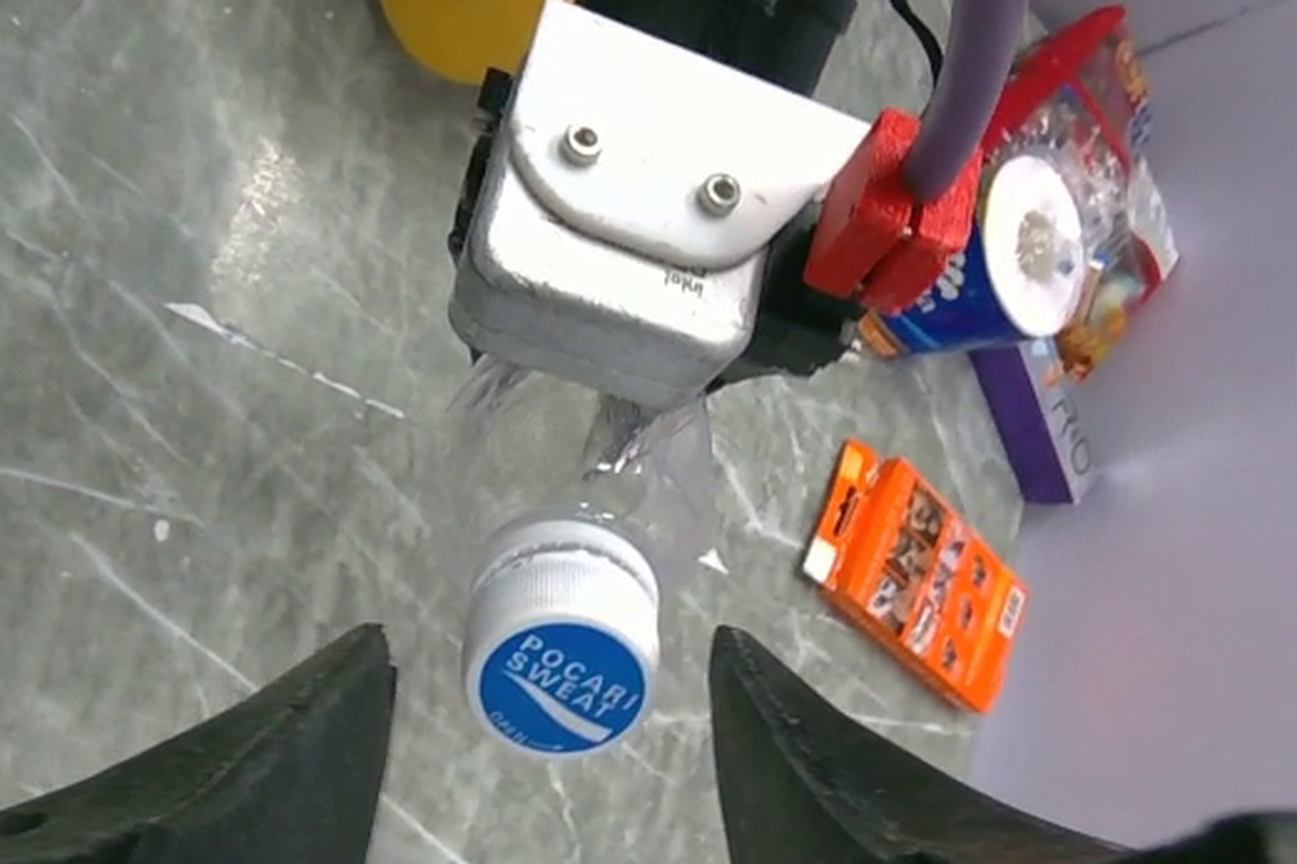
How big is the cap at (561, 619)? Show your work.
True size ≈ 3.7 cm
Edge pixels: (561, 519), (561, 753)
Size in the image = 753 − 519 = 234 px
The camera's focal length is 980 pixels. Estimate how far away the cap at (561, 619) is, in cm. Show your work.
Depth = focal length × true size / size in the image = 980 × 3.7 / 234 = 15.5 cm
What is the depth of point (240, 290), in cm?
40.4
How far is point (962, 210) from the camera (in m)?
0.121
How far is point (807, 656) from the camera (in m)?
0.603
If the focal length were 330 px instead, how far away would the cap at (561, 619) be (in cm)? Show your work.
Depth = focal length × true size / size in the image = 330 × 3.7 / 234 = 5.2 cm
